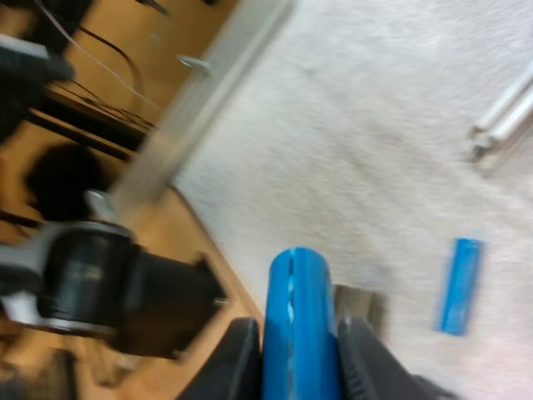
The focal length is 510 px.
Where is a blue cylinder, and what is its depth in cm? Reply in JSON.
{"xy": [301, 353], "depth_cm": 10.1}
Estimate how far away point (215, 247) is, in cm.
54.1
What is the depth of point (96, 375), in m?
0.591
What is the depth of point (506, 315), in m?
0.327
